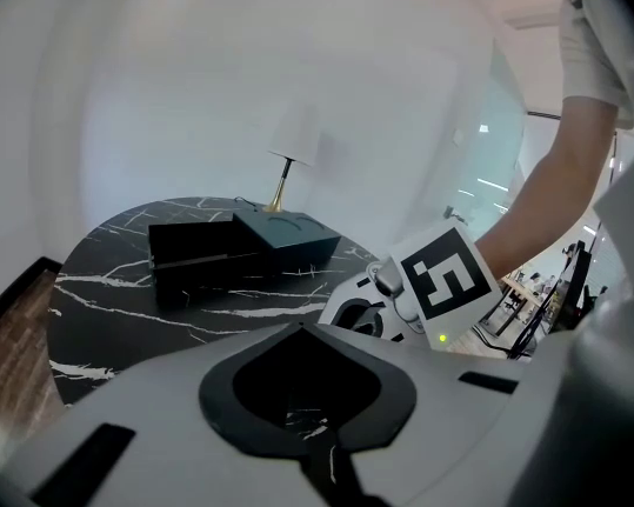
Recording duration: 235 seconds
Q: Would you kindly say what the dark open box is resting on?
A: The black marble-patterned round table.
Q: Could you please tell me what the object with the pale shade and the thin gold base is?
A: It is a table lamp.
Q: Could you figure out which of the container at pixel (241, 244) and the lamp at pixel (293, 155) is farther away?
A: The lamp
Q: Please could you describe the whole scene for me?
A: A round black table with white veining stands against a pale wall, holding a dark box and a small lamp. Grey and white gripper equipment fills the foreground, with a square black-and-white marker beside it. A person's arm reaches in on the right, and a bright room with a glass partition is visible behind.
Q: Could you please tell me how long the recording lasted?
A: 235 seconds.
